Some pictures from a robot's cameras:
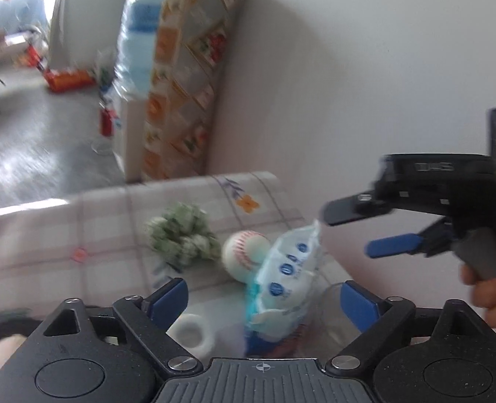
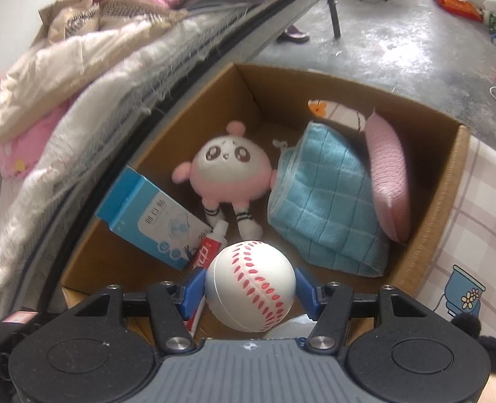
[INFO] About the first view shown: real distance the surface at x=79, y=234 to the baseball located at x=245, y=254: 20.5 centimeters
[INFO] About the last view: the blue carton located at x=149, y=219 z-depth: 25.2 centimeters
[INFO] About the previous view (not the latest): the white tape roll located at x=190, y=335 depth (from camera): 23.3 centimeters
